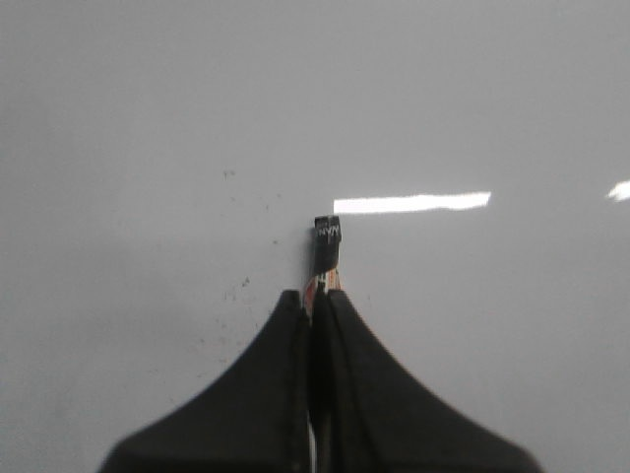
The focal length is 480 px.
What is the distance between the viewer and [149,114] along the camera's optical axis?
393 mm

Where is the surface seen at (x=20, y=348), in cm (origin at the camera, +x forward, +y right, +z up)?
(39.1, -23.8, -10.7)

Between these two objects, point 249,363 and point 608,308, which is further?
point 608,308

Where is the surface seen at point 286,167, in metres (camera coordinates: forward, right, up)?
(0.396, -0.024, 0.039)

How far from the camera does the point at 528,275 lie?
1.318 ft

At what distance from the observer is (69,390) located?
0.392 m

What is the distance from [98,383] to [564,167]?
0.419m

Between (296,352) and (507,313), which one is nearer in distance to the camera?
(296,352)

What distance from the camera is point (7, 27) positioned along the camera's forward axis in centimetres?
39.2

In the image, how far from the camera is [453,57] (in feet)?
1.312

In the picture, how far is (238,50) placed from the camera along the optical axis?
0.396 m

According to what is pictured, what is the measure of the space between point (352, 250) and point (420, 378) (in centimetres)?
11.9

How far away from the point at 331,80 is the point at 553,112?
7.31 inches

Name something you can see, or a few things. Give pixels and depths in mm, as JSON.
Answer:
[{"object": "whiteboard", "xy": [148, 119], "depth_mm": 393}, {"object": "marker", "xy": [329, 241], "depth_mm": 374}]

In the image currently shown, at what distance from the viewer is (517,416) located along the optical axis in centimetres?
40.0

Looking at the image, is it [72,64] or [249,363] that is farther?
[72,64]

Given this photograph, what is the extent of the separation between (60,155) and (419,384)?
0.390m

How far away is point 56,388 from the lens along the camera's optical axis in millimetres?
392
